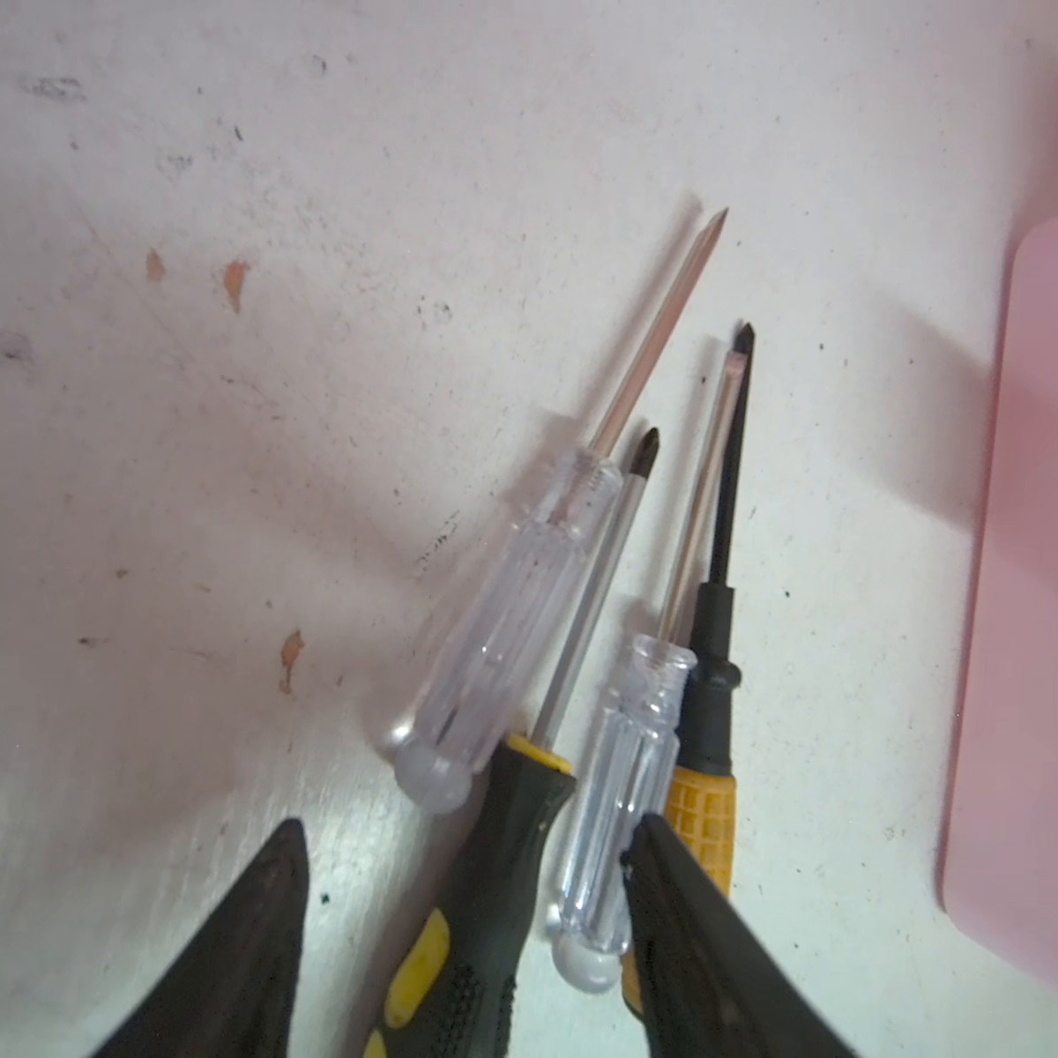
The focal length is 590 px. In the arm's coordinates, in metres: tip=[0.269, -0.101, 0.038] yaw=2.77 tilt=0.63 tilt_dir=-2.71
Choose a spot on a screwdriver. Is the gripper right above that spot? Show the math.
Screwdriver: at (480, 677)
Where the gripper would land: (391, 781)
Error right in the image ≈ 0.020 m
Error up in the image ≈ 0.018 m
Image right, in the arm's axes = (cos(yaw), sin(yaw)) = (cos(2.77), sin(2.77)) = (-0.932, 0.363)
Image up, in the arm's axes = (-sin(yaw), cos(yaw)) = (-0.363, -0.932)
Move = error right * image right + error up * image up = 0.020 * (-0.932, 0.363) + 0.018 * (-0.363, -0.932) = (-0.025, -0.010) m
Goal = tip + move = (0.269, -0.101) + (-0.025, -0.010) = (0.244, -0.111) m
Distance to move = sqrt((-0.025)^2 + (-0.010)^2) = 0.027 m
Lined up (within 0.02 m)? 0.027 >= 0.02, so no
